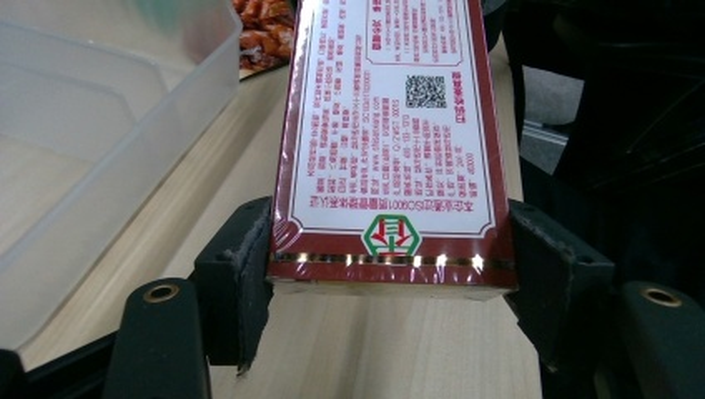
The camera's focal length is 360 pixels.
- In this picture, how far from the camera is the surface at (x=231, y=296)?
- Roughly 65 millimetres
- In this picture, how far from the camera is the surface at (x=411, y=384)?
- Roughly 160 millimetres
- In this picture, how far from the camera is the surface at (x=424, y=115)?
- Roughly 90 millimetres
